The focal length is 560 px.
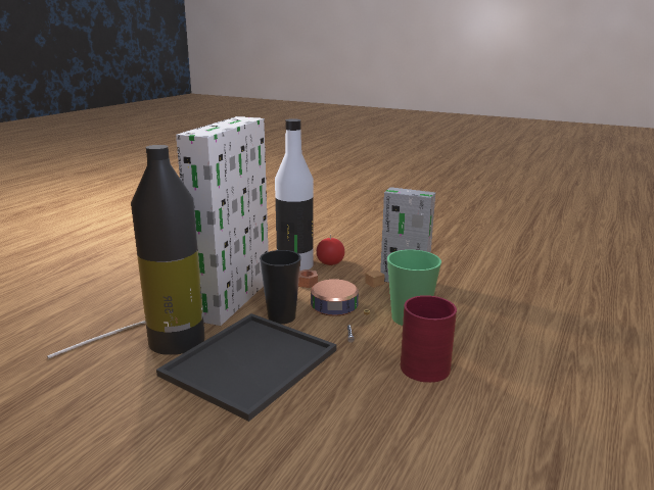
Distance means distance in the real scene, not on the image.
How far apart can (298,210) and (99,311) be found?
0.407 meters

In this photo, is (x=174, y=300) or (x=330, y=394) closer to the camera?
(x=330, y=394)

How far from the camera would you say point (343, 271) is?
45.55 inches

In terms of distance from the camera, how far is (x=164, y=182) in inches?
30.77

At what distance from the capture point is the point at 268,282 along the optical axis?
92.1cm

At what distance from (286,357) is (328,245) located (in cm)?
35.5

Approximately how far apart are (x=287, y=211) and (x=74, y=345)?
17.68 inches

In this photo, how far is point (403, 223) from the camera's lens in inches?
41.43

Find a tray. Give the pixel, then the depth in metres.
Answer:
[247, 364], 0.831 metres

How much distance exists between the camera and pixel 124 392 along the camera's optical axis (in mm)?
772

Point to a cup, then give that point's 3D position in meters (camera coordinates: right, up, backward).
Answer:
(280, 284), at (-0.076, -0.064, -0.916)

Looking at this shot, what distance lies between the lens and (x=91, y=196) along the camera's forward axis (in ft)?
5.364

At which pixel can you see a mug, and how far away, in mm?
[427, 338], 774 mm

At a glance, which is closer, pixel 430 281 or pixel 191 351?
pixel 191 351

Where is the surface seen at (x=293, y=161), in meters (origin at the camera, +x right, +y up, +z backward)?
(-0.064, 0.160, -1.083)

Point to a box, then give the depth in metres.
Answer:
[227,209], 0.911 metres

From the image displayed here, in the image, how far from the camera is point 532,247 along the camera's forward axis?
1.288 metres

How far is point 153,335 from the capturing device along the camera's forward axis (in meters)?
0.855

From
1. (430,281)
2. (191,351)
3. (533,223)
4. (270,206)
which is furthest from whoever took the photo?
(270,206)

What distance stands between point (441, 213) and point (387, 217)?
49.2 centimetres

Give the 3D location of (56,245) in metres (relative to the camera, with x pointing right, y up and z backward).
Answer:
(-0.613, -0.001, -1.276)
